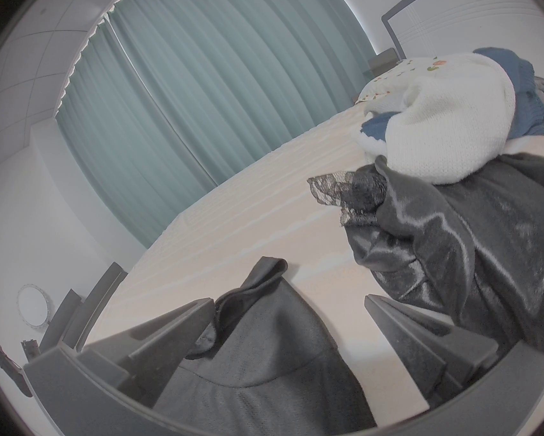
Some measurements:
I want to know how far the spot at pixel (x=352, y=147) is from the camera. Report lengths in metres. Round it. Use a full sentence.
The spot at pixel (x=352, y=147) has a depth from the camera of 0.31 metres.
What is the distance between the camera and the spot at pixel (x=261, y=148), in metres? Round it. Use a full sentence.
The distance between the lens and the spot at pixel (x=261, y=148) is 1.31 metres.
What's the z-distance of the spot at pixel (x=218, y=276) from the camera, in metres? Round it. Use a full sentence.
The estimated depth of the spot at pixel (x=218, y=276) from the camera is 0.23 metres.
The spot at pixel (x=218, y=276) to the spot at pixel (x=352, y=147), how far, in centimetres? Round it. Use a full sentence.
The 3D distance between the spot at pixel (x=218, y=276) and the spot at pixel (x=352, y=147) comes to 34 centimetres.
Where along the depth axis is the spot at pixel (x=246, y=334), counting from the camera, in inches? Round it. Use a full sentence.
Looking through the camera, the spot at pixel (x=246, y=334) is about 5 inches away.
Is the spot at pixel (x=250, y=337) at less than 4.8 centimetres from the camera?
no
